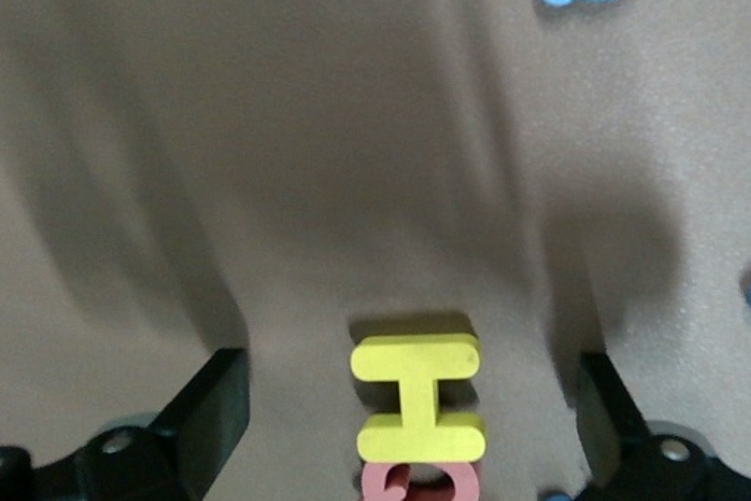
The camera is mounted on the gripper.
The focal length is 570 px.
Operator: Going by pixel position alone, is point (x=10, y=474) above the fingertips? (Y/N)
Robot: N.
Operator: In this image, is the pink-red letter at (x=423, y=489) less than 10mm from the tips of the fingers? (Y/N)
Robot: N.
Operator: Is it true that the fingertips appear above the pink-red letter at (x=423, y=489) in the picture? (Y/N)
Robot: Y.
